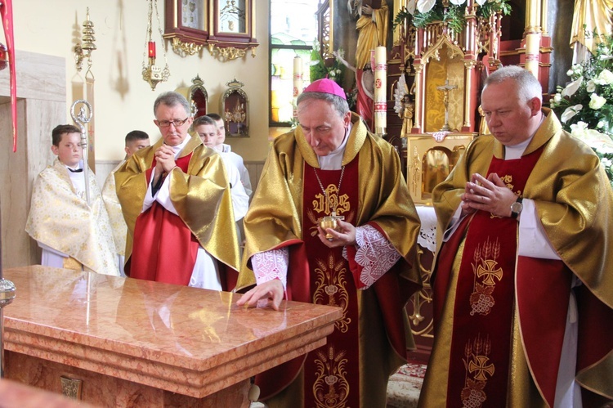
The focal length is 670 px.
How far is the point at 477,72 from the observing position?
689 cm

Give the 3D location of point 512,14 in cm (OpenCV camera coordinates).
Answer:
(228, -209, 736)

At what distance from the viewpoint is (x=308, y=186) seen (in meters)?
3.27

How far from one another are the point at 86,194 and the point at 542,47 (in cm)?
461

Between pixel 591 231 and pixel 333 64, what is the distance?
6.03 m

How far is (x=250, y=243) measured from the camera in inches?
120

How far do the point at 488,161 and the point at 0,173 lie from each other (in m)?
4.81

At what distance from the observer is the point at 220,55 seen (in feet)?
28.9

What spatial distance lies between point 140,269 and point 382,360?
5.92 ft

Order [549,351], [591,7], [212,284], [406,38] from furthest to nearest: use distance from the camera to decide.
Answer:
[406,38] → [591,7] → [212,284] → [549,351]

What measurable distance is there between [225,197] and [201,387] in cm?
266

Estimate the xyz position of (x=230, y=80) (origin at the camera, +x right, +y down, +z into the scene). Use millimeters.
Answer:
(-1015, -1656, 8945)

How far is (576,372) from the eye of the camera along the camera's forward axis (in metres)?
2.88

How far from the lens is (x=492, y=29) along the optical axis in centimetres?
688

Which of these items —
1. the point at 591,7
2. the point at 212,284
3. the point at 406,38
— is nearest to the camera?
the point at 212,284

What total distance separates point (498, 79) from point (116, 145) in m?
5.40

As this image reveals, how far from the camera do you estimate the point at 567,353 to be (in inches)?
114

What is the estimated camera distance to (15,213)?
611cm

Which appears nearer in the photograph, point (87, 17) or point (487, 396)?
point (487, 396)

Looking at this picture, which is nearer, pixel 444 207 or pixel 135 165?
pixel 444 207

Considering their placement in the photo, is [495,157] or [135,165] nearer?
[495,157]

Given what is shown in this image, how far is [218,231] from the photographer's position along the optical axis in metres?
4.28

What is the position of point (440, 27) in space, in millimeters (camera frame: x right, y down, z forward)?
(1406, -1857, 7012)
